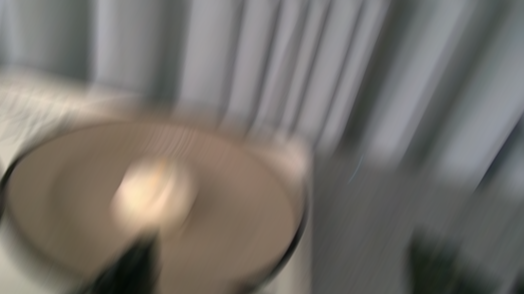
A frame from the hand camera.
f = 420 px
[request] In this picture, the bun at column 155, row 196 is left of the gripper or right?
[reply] left
